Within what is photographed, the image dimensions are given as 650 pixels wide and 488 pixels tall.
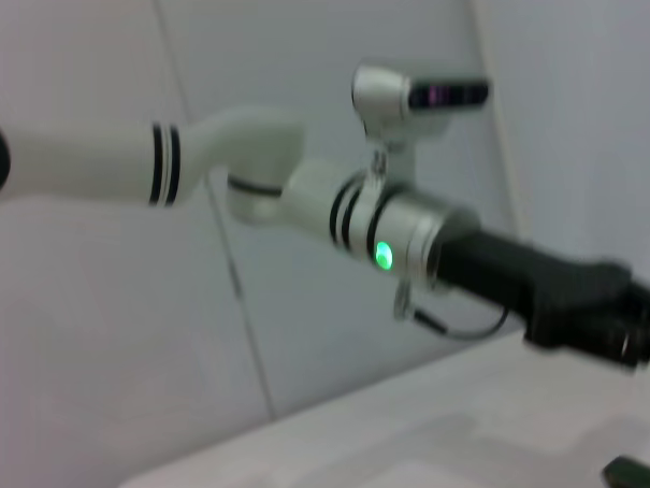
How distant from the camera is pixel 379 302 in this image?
0.808 meters

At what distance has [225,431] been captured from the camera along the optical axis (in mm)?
748

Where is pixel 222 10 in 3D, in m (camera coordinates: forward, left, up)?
(0.722, 0.112, 0.257)

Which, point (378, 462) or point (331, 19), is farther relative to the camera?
point (331, 19)

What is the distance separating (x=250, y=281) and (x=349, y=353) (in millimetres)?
154

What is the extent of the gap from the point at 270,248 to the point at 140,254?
14.5cm

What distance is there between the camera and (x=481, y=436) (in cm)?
57.8

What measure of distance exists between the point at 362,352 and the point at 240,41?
0.394m

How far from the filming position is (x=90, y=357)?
0.709m

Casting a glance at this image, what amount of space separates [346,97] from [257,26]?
129 millimetres

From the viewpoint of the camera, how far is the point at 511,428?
1.902 ft

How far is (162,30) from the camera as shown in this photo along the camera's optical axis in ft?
2.311

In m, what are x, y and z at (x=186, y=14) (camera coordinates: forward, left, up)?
(0.711, 0.150, 0.248)

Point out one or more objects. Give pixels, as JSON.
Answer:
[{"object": "dark green hard glasses case", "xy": [641, 483]}]

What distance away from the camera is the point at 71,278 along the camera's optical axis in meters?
0.697

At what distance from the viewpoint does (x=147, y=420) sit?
730 millimetres
